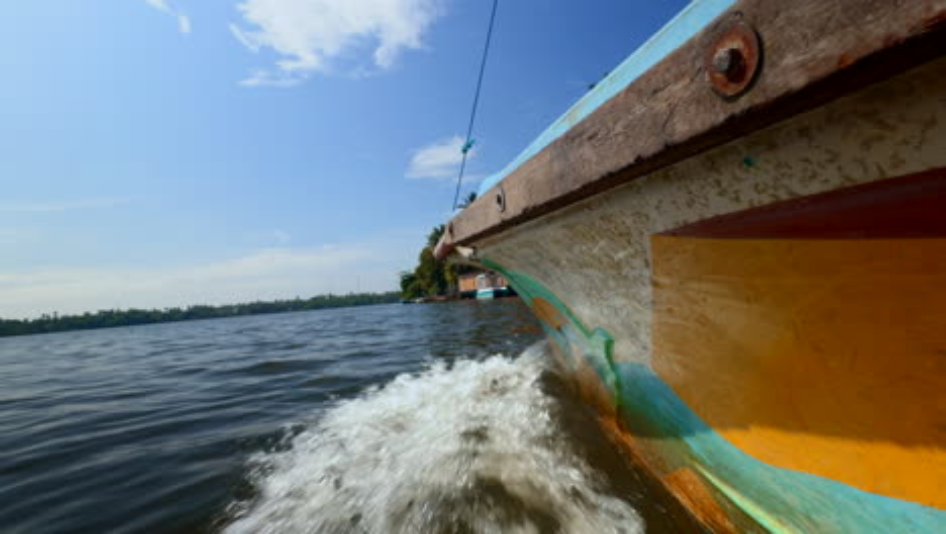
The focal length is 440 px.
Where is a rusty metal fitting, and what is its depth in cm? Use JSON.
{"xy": [734, 59], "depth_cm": 28.8}
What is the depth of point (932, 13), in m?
0.28
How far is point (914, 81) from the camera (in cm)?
28.2
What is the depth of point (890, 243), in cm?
29.1
